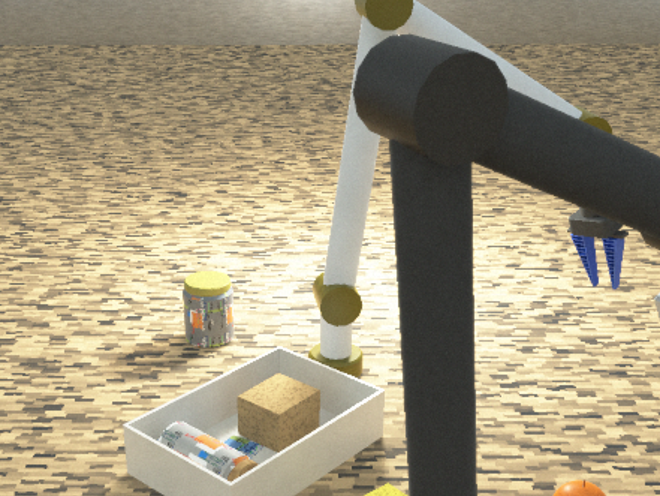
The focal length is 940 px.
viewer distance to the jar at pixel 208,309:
1.54 m
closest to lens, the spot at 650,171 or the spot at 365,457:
The spot at 650,171
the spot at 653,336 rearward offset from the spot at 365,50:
0.33 m
